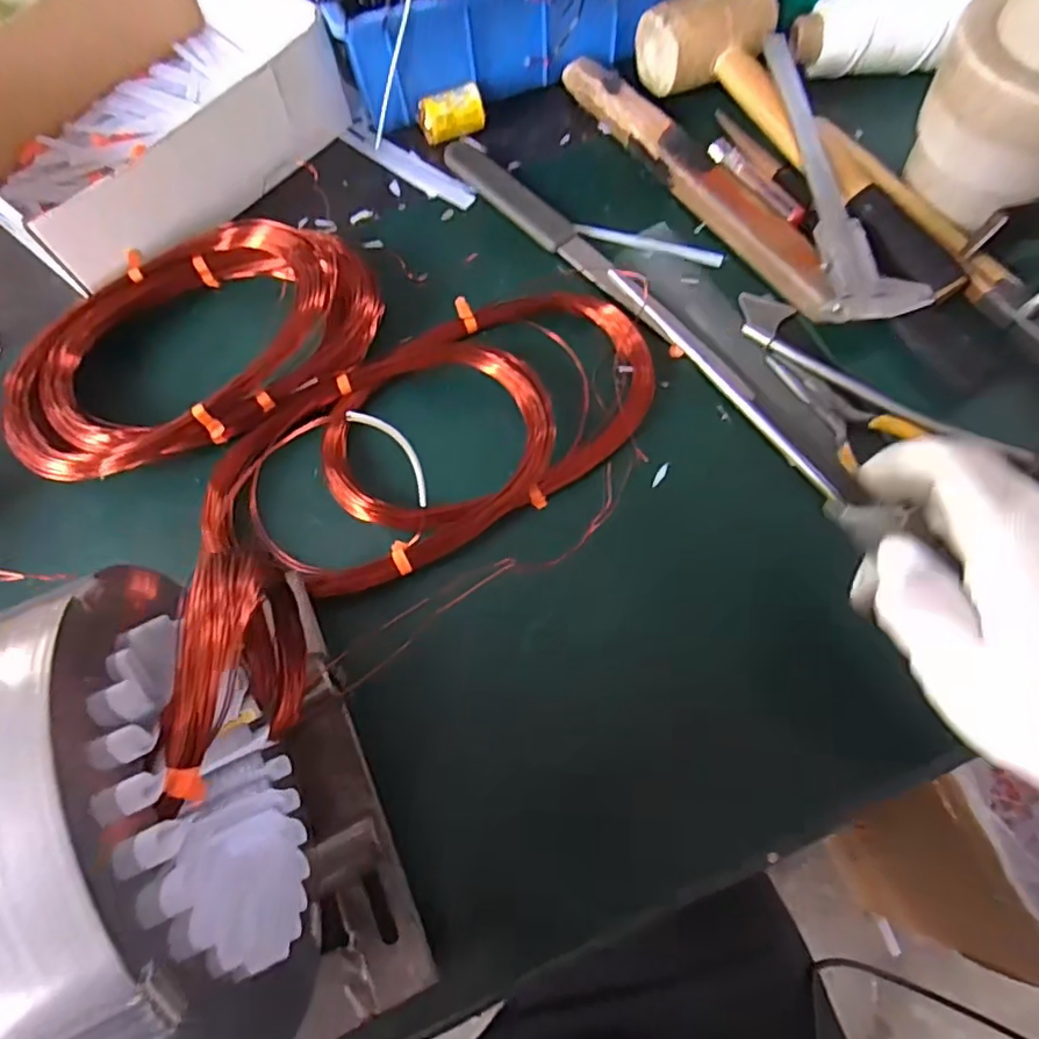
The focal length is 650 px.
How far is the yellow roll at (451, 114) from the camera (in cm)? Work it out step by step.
Opposite edges: (419, 126), (483, 104)
Real span ≈ 5.0 cm
Span in pixels = √((483 - 419)² + (126 - 104)²) = 68 px
Distance = focal length · real span / span in pixels = 650 · 5.0 / 68 = 47.8 cm
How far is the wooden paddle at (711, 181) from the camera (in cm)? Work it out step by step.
Opposite edges: (571, 62), (830, 301)
Real span ≈ 24.1 cm
Span in pixels = √((830 - 571)² + (301 - 62)²) = 352 px
Distance = focal length · real span / span in pixels = 650 · 24.1 / 352 = 44.5 cm
